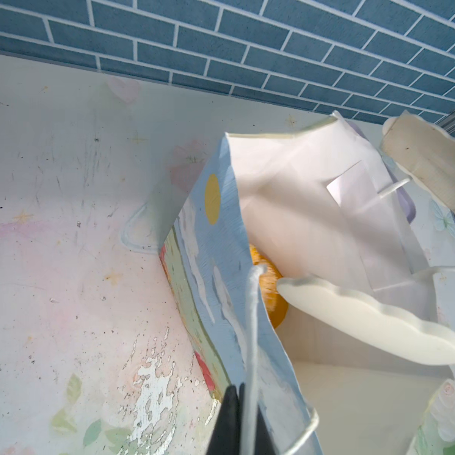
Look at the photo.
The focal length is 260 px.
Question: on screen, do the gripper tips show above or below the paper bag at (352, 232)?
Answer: The gripper tips appear below the paper bag at (352, 232) in the 2D image.

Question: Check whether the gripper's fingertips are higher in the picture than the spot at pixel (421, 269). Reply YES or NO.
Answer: NO.

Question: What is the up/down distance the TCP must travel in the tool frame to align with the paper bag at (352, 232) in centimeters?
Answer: Nudge it 0.3 cm up.

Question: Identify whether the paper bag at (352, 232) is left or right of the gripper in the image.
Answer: Hmm, right.

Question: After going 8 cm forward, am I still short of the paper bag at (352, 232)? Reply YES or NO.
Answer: YES.

